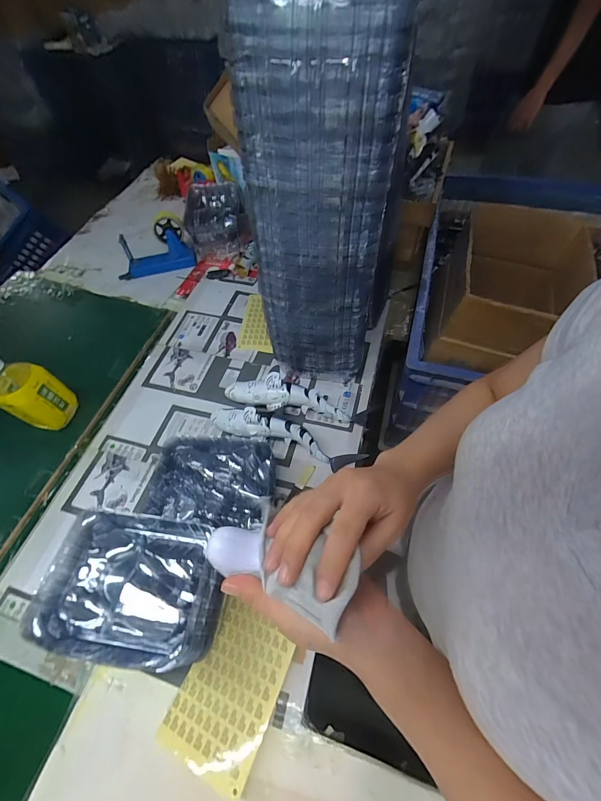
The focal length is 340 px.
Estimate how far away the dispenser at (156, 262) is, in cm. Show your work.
Endpoints: (119, 276), (197, 261)
Real span ≈ 24.0 cm
Span in pixels = √((197 - 119)² + (276 - 261)²) = 79 px
Distance from the camera = focal length · real span / span in pixels = 340 · 24.0 / 79 = 103.3 cm
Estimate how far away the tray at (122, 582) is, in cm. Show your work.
Endpoints: (26, 609), (221, 609)
Real span ≈ 26.8 cm
Span in pixels = 221 - 26 = 195 px
Distance from the camera = focal length · real span / span in pixels = 340 · 26.8 / 195 = 46.7 cm
